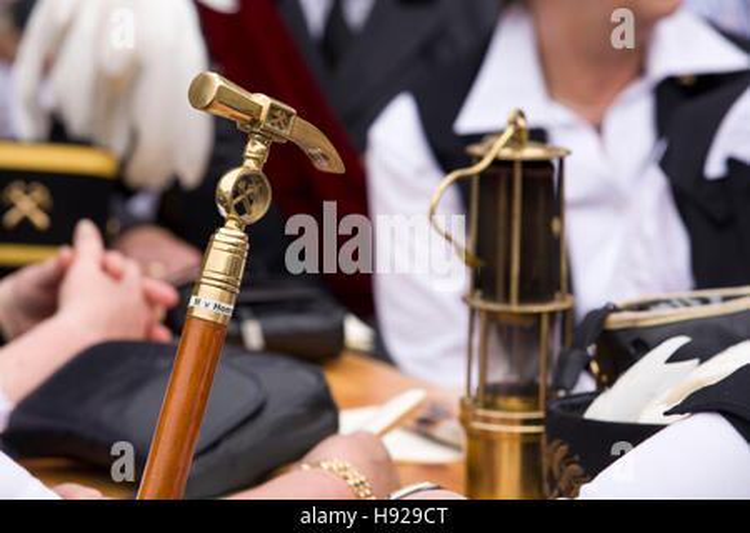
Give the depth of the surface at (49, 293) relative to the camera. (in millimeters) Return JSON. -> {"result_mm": 1972}
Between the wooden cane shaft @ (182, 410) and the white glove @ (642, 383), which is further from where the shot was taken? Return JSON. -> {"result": "white glove"}
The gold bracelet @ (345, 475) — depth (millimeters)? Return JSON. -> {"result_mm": 1434}
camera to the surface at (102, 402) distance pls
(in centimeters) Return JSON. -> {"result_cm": 160.4}
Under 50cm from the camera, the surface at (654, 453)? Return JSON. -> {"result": false}
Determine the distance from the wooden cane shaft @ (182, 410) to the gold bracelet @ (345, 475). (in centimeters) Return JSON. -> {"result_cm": 30.1}
